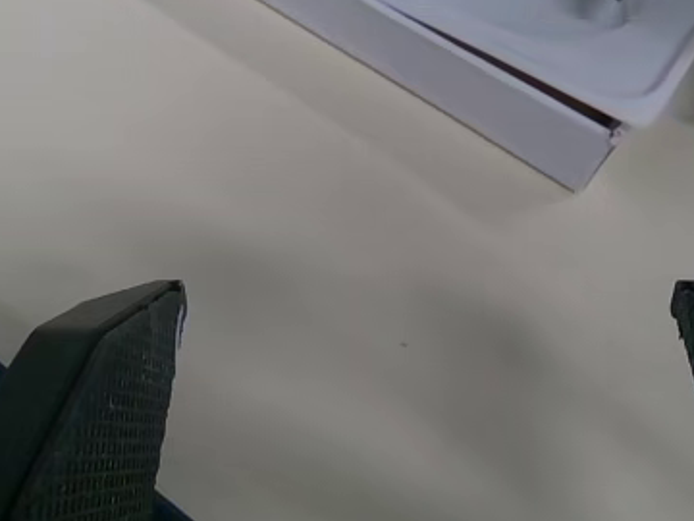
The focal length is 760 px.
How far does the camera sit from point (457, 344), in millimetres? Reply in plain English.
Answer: Point (457, 344) is at a depth of 156 mm.
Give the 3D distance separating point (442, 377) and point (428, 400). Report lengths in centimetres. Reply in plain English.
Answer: Straight-line distance, point (442, 377) to point (428, 400): 0.6 cm.
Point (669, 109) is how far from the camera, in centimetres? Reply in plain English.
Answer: The camera sees point (669, 109) at a depth of 20.4 cm.
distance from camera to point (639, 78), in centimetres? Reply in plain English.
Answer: Along the camera's viewing axis, point (639, 78) is 19.9 cm out.
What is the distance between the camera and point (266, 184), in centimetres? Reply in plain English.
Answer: The z-distance from the camera to point (266, 184) is 17.5 cm.
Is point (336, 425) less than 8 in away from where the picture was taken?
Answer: yes
